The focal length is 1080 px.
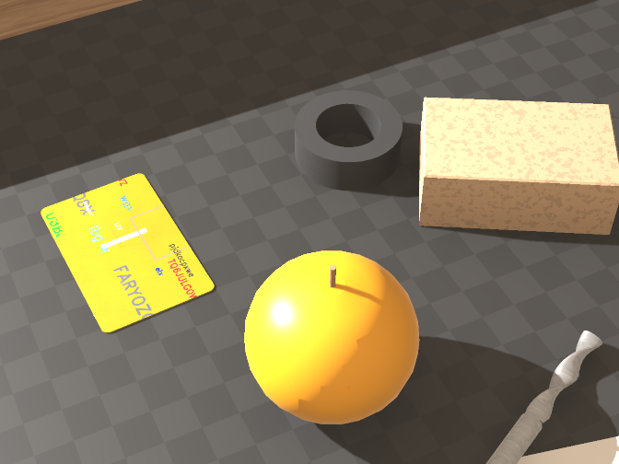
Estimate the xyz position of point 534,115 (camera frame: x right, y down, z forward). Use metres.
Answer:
(0.106, -0.055, 0.513)

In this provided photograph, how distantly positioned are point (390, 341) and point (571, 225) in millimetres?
143

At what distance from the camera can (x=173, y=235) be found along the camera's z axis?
50.6 centimetres

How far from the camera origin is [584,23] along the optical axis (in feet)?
2.022

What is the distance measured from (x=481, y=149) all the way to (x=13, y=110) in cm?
24.7

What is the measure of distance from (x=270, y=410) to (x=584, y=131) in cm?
19.7

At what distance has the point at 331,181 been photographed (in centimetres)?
52.5

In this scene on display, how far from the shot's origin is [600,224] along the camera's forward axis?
1.642 ft

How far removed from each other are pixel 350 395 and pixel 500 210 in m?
0.141

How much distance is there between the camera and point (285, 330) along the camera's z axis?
399 millimetres

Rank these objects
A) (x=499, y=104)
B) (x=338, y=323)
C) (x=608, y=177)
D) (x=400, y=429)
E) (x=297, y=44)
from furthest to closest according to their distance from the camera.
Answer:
(x=297, y=44), (x=499, y=104), (x=608, y=177), (x=400, y=429), (x=338, y=323)

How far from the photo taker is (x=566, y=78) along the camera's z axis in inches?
22.97

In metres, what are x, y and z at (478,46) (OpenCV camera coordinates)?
(0.093, -0.103, 0.603)

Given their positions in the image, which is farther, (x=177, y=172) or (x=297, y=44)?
(x=297, y=44)

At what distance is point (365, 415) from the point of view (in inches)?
16.28

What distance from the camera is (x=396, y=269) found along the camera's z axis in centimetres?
49.3
